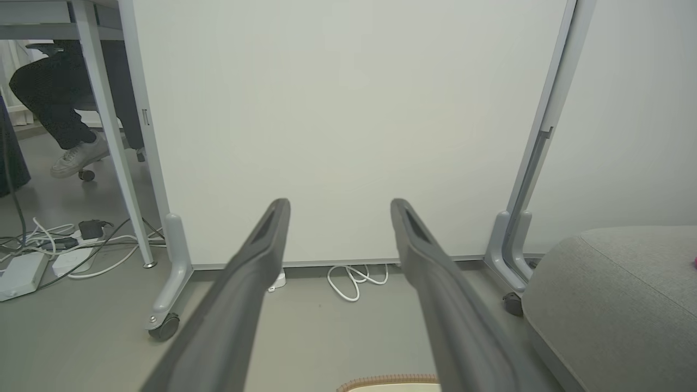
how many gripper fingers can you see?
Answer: two fingers
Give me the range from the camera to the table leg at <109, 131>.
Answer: Around 708 mm.
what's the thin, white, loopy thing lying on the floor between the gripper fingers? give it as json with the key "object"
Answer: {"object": "cable"}
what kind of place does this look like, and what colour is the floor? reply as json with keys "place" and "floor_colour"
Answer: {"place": "office or lab", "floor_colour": "grey"}
